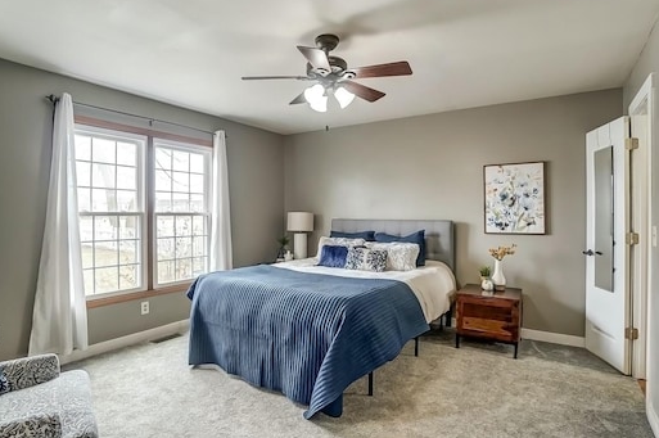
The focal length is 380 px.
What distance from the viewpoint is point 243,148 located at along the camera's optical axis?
5165 millimetres

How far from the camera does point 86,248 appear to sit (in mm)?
3619

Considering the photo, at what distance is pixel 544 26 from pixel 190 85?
2939 millimetres

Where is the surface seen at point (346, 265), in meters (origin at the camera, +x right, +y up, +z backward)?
(0.18, -0.51, -4.20)

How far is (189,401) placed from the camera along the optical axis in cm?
263

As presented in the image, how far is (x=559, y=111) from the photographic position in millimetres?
3937

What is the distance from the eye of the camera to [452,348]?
3.75m

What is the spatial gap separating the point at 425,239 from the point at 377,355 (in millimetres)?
2234

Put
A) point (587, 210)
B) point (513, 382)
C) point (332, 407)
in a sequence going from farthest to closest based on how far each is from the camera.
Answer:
point (587, 210) > point (513, 382) > point (332, 407)

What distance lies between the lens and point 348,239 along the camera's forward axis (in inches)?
182

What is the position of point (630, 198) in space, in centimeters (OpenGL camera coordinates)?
(244, 16, -312)

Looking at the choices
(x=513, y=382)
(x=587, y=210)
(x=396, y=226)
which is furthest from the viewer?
(x=396, y=226)

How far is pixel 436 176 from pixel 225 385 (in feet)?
10.7

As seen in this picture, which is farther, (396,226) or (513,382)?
(396,226)

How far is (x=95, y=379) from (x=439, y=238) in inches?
144

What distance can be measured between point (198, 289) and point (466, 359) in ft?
8.19

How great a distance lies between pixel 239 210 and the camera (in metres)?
5.11

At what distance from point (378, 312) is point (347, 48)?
6.39 feet

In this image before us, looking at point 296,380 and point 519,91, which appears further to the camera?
point 519,91

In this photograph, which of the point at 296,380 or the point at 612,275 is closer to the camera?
the point at 296,380

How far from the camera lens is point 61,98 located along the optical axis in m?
3.27

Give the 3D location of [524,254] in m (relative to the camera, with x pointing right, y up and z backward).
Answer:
(2.10, -0.39, -4.11)

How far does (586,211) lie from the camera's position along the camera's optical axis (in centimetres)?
377
